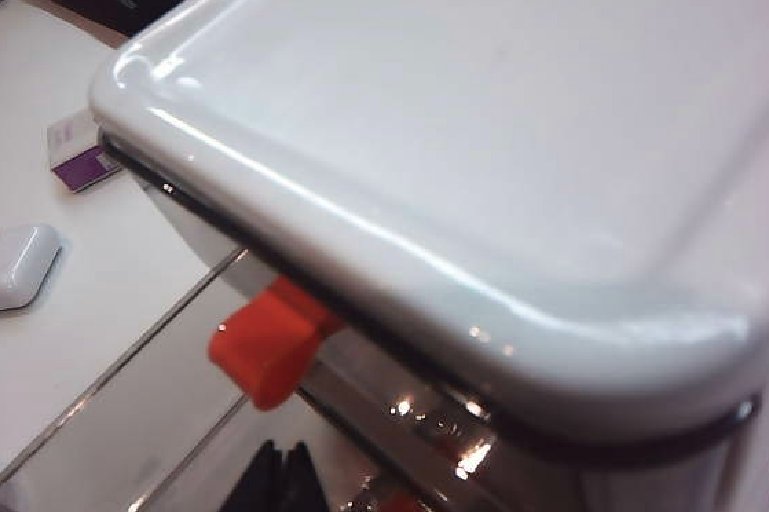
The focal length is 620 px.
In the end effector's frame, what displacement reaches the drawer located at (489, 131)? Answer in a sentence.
The fingertips need to go 0.027m to the right, 0.049m up and 0.015m forward.
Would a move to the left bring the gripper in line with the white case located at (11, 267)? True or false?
True.
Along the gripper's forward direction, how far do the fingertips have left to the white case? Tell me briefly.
0.214m.
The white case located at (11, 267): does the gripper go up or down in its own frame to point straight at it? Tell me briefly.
Move the gripper down.
